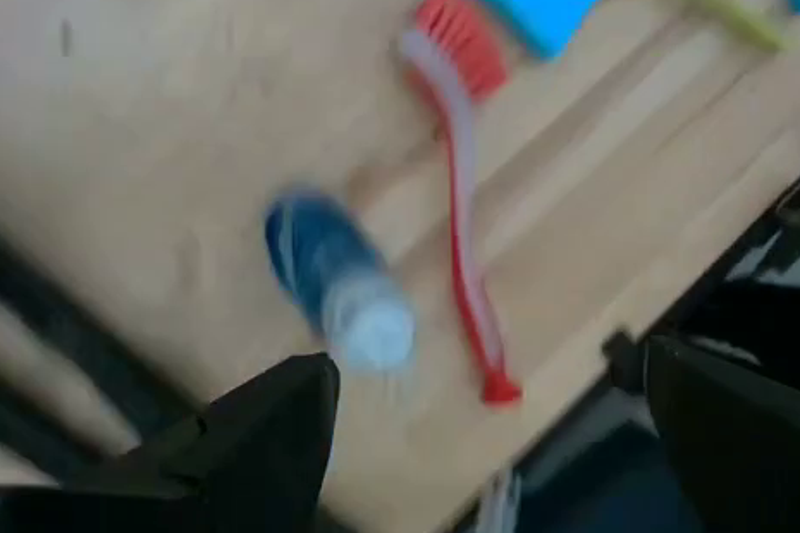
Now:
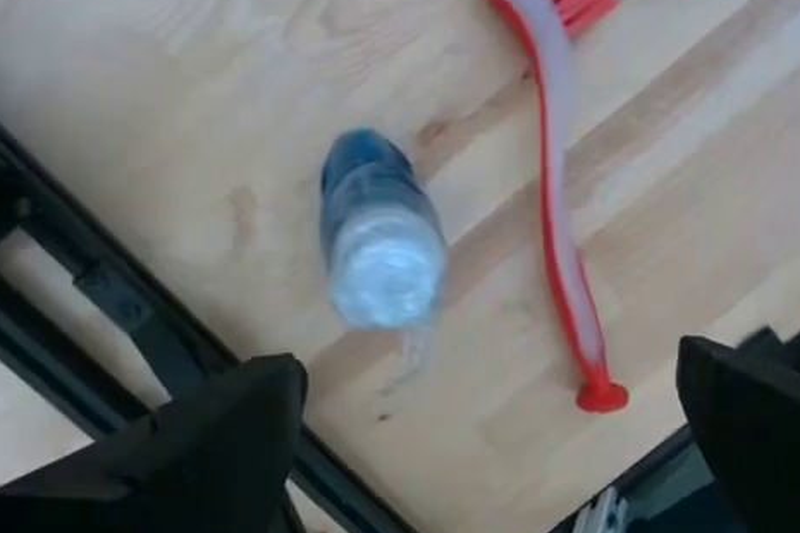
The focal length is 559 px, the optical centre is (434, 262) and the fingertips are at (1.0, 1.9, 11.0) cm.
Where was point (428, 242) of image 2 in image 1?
[401, 302]
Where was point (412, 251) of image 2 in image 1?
[392, 311]
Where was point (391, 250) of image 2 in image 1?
[380, 314]
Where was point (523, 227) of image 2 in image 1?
[434, 258]
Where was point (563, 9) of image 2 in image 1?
[468, 84]
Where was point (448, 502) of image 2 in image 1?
[377, 499]
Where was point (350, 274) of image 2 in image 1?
[352, 334]
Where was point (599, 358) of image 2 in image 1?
[499, 363]
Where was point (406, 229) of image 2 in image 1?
[386, 294]
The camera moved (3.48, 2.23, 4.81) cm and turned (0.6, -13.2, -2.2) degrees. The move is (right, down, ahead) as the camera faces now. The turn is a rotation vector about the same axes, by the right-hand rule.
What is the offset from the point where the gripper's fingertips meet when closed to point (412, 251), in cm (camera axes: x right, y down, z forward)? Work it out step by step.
In image 1: (392, 311)
Lens distortion: small
Without the rotation = (392, 311) rotated by (-0.6, 13.2, 2.2) degrees = (520, 318)
Disparity in x = 520 - 412 = 108 px
Pixels from centre = 520 - 434 = 86 px
Depth = (focal length * move right - pixels from centre * move ahead) / disparity = (559 * 3.48 - 86 * 4.81) / 108 = (1945.32 - 413.66) / 108 = 1531.66 / 108 = 14.2 cm
Right of the camera = (x - centre x) * depth / focal length = (412 - 434) * 14.2 / 559 = -0.6 cm
Down from the camera = (y - centre y) * depth / focal length = (251 - 262) * 14.2 / 559 = -0.3 cm
From the fingertips = (right, down, depth) - fingertips = (-0.6, -0.3, 14.2) - (1.0, 1.9, 11.0) = (-1.6, -2.2, 3.2) cm
Between the fingers? no
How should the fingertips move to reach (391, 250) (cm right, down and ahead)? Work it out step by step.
In image 1: (380, 314)
Lens distortion: small
Without the rotation = (380, 314) rotated by (-0.6, 13.2, 2.2) degrees = (507, 321)
Disparity in x = 507 - 391 = 116 px
Pixels from centre = 507 - 434 = 73 px
Depth = (focal length * move right - pixels from centre * move ahead) / disparity = (559 * 3.48 - 73 * 4.81) / 116 = (1945.32 - 351.13) / 116 = 1594.19 / 116 = 13.7 cm
Right of the camera = (x - centre x) * depth / focal length = (391 - 434) * 13.7 / 559 = -1.1 cm
Down from the camera = (y - centre y) * depth / focal length = (250 - 262) * 13.7 / 559 = -0.3 cm
From the fingertips = (right, down, depth) - fingertips = (-1.1, -0.3, 13.7) - (1.0, 1.9, 11.0) = (-2.1, -2.2, 2.7) cm
Between the fingers? no
